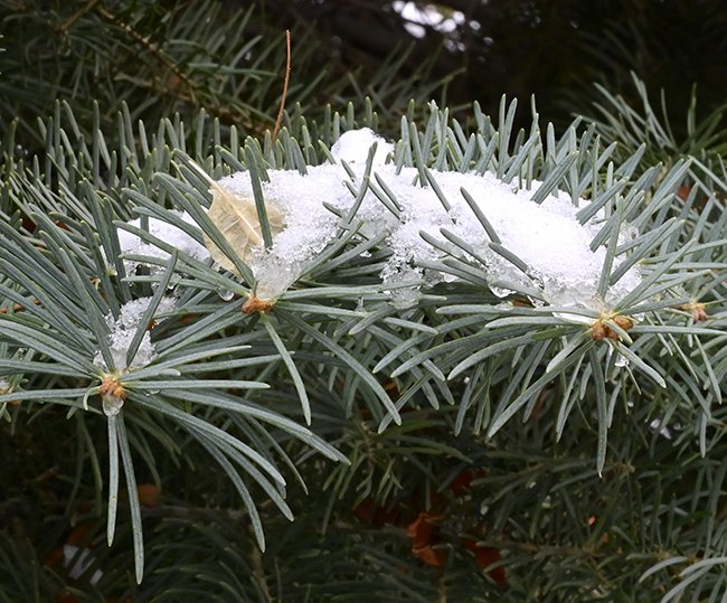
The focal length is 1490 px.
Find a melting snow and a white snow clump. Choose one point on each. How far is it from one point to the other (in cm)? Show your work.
Melting snow: at (162, 235), depth ~ 51.5 cm
White snow clump: at (426, 215), depth ~ 48.9 cm
Gap in the image plane ~ 9.0 cm
Depth gap = 51.5 - 48.9 = 2.6 cm
Distance = sqrt(gap in the image plane**2 + depth gap**2) = sqrt(9.0**2 + 2.6**2) = 9.4 cm
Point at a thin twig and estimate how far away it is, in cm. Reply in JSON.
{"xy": [284, 87], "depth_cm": 56.6}
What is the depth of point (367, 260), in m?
0.488
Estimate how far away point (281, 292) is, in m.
0.468
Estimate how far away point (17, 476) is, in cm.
72.0
